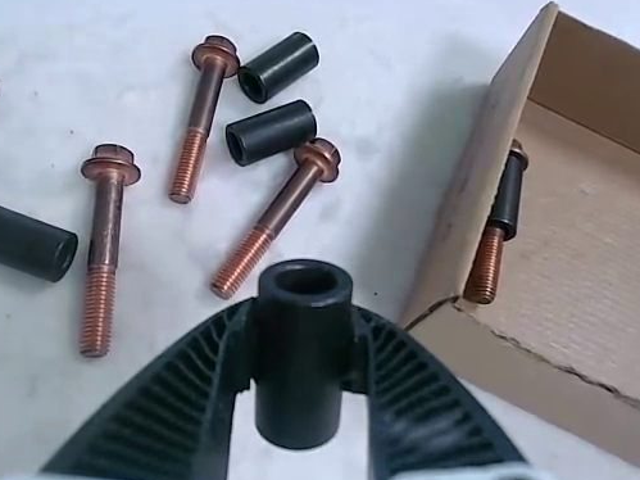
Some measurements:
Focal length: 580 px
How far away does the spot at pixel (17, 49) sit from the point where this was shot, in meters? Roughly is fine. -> 0.24
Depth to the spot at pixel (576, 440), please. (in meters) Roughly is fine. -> 0.22
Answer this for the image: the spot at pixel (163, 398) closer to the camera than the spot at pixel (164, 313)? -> yep
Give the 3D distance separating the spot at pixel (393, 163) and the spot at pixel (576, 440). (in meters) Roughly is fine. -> 0.13
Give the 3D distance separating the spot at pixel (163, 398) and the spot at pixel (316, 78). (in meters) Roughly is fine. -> 0.20
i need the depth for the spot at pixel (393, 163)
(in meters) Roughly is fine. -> 0.26
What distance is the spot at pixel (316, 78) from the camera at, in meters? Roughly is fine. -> 0.27
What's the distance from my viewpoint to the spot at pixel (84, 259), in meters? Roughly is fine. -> 0.21
